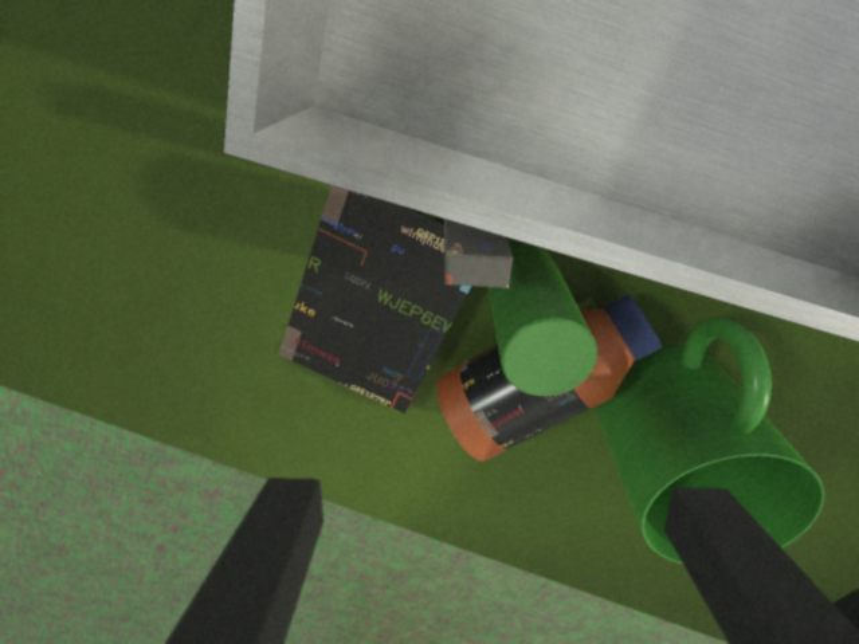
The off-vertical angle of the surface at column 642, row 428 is 1 deg.
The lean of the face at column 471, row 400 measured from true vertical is 41 deg.
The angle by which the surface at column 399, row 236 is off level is 10 deg.
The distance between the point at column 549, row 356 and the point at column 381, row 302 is 10 cm.
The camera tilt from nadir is 30 deg.
